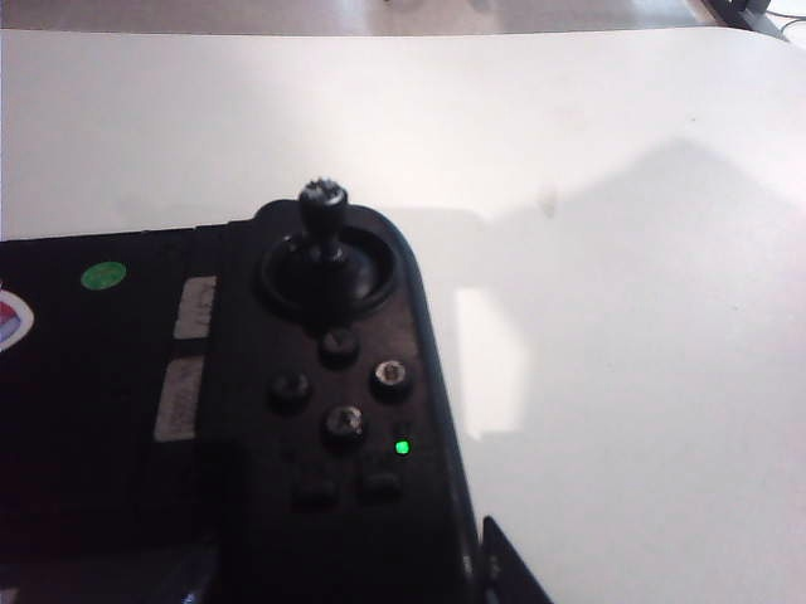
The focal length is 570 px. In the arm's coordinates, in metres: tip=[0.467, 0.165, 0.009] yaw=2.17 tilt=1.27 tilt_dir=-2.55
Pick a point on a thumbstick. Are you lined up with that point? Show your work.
Thumbstick: pixel (323, 200)
Spot straight below the gripper: (356, 522)
Gap right in the picture ≈ -0.010 m
Gap up in the picture ≈ 0.049 m
Picture right, in the arm's axes = (cos(yaw), sin(yaw)) = (cos(2.17), sin(2.17)) = (-0.564, 0.826)
Picture up, in the arm's axes = (-sin(yaw), cos(yaw)) = (-0.826, -0.564)
Move = gap right × picture right + gap up × picture up = -0.010 × (-0.564, 0.826) + 0.049 × (-0.826, -0.564) = (-0.035, -0.036) m
New position = tip + move = (0.467, 0.165) + (-0.035, -0.036) = (0.432, 0.129) m
Distance to move = √((-0.035)² + (-0.036)²) = 0.050 m
Lined up (within 0.02 m)? 0.050 ≥ 0.02, so no
